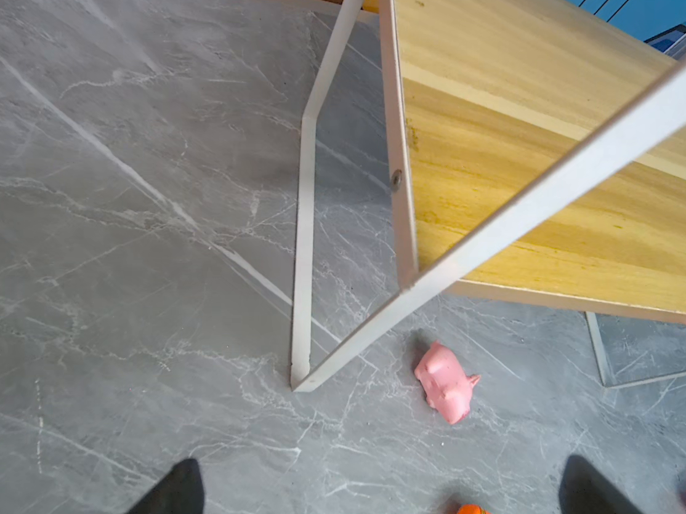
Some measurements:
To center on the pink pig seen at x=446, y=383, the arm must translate right.
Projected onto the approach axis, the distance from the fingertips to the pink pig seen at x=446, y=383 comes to 0.141 m.
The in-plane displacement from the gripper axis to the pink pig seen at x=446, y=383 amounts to 0.039 m right and 0.110 m down.
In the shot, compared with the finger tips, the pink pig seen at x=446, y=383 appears higher.
